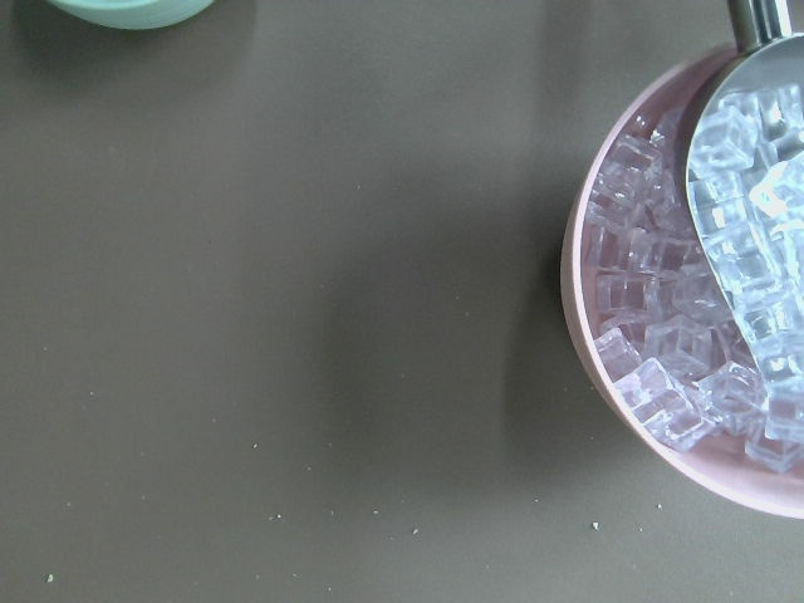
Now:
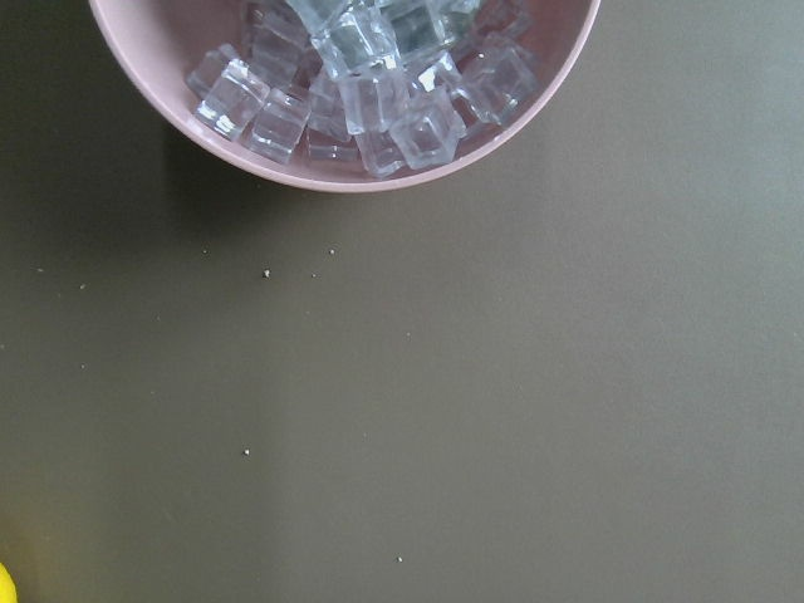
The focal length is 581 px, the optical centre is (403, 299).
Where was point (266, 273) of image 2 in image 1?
[595, 525]
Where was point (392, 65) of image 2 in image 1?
out of view
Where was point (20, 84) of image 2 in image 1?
[373, 329]
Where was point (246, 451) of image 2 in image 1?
out of view
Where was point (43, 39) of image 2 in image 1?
[397, 288]
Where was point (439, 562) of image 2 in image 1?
out of view
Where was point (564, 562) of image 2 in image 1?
out of view
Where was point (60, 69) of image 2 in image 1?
[411, 317]
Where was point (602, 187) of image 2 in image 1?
out of view
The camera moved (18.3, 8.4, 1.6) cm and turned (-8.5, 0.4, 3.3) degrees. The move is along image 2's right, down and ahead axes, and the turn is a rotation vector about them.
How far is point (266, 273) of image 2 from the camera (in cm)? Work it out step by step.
Match in image 1: (595, 525)
Lens distortion: small
Without the rotation = (595, 525) rotated by (8.5, -0.4, -3.3) degrees = (592, 420)
Shift in x = 592 - 266 = 326 px
Pixels from centre = 592 - 403 = 189 px
Depth = (focal length × move right - pixels from centre × move ahead) / shift = (581 × 18.3 - 189 × 1.6) / 326 = (10632.3 - 302.4) / 326 = 10329.9 / 326 = 31.7 cm
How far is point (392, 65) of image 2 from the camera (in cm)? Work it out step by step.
Match in image 1: out of view, so can't triangulate
Depth ≈ 24.0 cm
